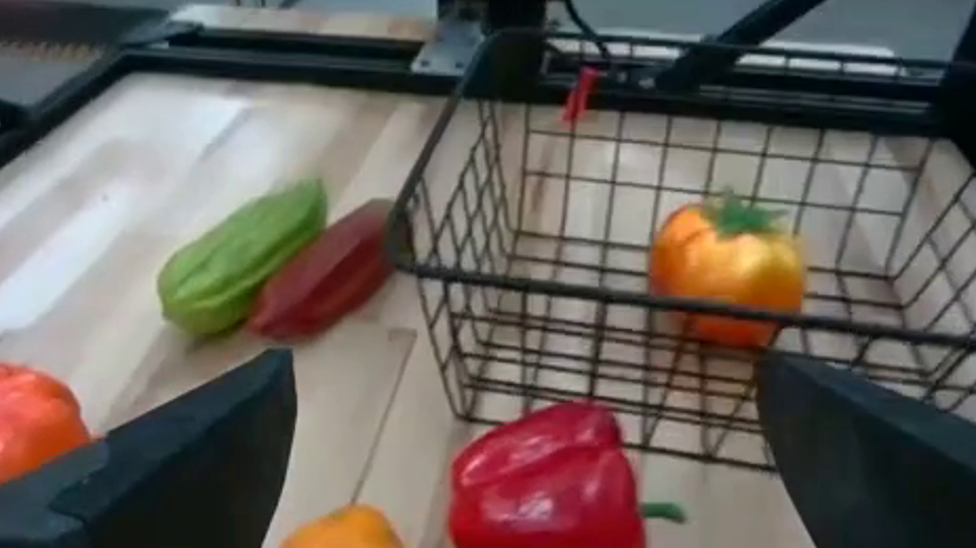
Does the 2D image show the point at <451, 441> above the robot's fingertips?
No.
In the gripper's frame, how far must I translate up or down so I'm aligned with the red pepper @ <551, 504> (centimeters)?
Move 10.6 centimeters down.
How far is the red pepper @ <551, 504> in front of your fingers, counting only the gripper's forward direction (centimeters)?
About 9.7 centimeters along the axis.
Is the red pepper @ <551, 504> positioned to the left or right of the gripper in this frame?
My answer: right.
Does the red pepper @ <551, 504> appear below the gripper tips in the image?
Yes.
